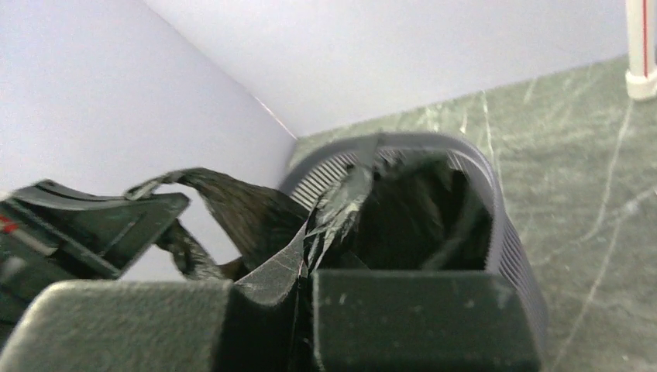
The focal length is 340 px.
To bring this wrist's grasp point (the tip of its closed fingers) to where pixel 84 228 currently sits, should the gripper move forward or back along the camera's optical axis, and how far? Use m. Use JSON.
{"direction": "forward", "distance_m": 0.126}

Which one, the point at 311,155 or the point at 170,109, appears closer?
the point at 311,155

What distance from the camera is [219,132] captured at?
85.4 centimetres

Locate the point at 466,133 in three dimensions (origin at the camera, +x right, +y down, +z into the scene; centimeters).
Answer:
(25.4, -9.7, 64.3)

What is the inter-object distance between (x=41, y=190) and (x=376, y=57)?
1.952ft

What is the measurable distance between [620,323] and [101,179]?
83.9cm

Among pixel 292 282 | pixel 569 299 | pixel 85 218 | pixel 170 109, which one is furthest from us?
pixel 170 109

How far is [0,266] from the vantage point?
0.252 m

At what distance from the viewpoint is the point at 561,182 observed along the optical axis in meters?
0.490

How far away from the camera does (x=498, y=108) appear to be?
62.7cm

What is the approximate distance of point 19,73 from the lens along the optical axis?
0.572 meters

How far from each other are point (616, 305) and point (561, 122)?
28.7 cm

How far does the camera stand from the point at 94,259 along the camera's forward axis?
0.888ft

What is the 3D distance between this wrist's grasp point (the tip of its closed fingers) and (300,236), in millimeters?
32

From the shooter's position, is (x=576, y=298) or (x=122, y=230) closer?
(x=122, y=230)

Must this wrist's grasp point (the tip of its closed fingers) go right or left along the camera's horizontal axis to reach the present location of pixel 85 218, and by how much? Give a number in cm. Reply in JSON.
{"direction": "left", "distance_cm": 20.0}

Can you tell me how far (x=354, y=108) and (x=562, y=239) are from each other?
0.541 m

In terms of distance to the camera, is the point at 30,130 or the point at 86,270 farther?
the point at 30,130

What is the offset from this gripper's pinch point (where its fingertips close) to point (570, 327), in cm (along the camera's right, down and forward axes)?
(28.8, 15.2, 24.8)

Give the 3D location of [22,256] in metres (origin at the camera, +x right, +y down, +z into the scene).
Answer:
(-0.234, 0.054, 0.249)

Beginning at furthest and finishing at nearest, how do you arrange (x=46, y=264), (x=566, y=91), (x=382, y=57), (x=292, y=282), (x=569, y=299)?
(x=382, y=57), (x=566, y=91), (x=569, y=299), (x=46, y=264), (x=292, y=282)

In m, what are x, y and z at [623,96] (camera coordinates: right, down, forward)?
(0.433, -0.132, 0.498)

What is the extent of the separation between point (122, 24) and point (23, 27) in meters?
0.164

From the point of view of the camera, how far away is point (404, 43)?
0.643m

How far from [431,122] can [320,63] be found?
278 millimetres

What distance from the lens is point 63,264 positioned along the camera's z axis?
262mm

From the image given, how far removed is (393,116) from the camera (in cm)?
80.4
